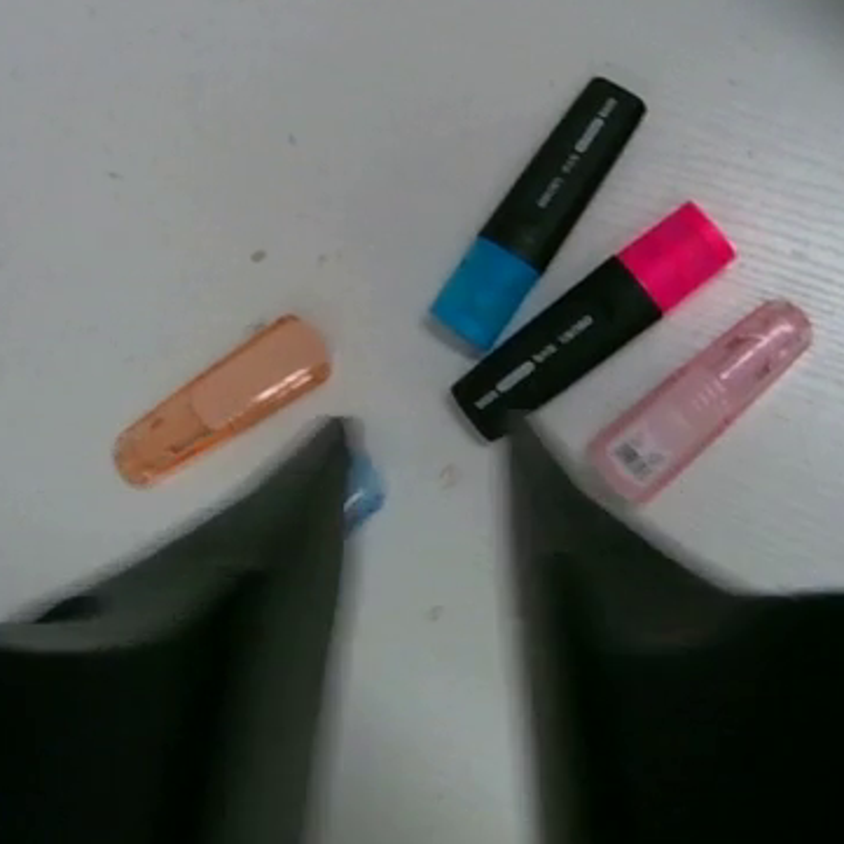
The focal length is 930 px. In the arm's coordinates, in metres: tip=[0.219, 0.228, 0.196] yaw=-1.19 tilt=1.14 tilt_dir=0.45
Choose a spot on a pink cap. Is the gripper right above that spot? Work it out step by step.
Pink cap: pixel (681, 253)
Where the gripper would land: (530, 495)
Offset right in the image ≈ 0.054 m
Offset up in the image ≈ 0.076 m
Image right, in the arm's axes = (cos(yaw), sin(yaw)) = (cos(-1.19), sin(-1.19)) = (0.372, -0.928)
Image up, in the arm's axes = (-sin(yaw), cos(yaw)) = (0.928, 0.372)
Move = offset right × image right + offset up × image up = 0.054 × (0.372, -0.928) + 0.076 × (0.928, 0.372) = (0.091, -0.022) m
Target = tip + move = (0.219, 0.228) + (0.091, -0.022) = (0.310, 0.206) m
Length of the move = √(0.091² + (-0.022)²) = 0.094 m
Lined up (within 0.02 m)? 0.094 ≥ 0.02, so no
